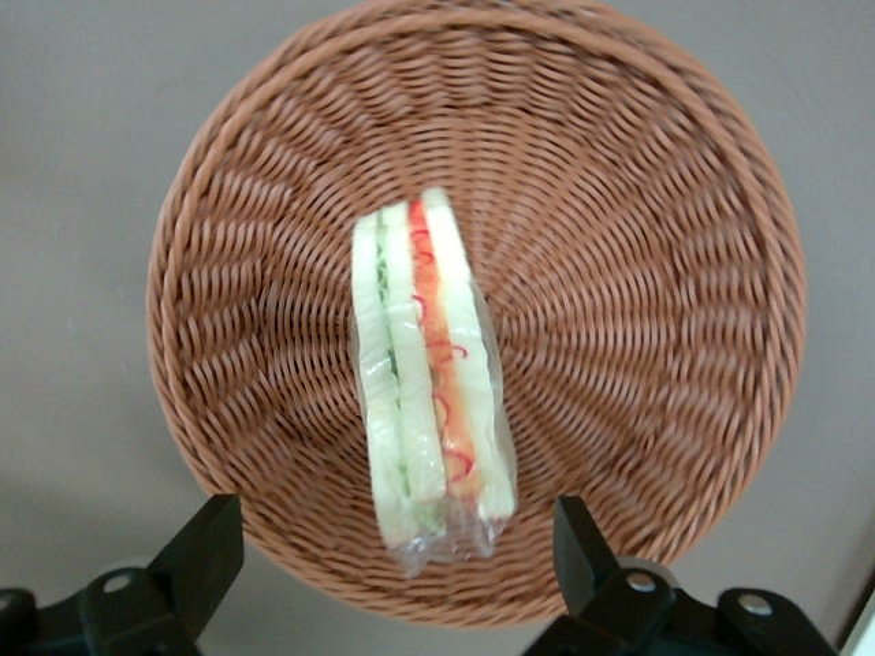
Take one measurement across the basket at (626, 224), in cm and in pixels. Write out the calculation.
True size ≈ 28.8 cm
Edges: (148, 313), (803, 313)
Size in pixels = 803 − 148 = 655 px
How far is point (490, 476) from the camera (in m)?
0.19
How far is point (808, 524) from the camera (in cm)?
30.9
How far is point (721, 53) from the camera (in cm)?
25.9
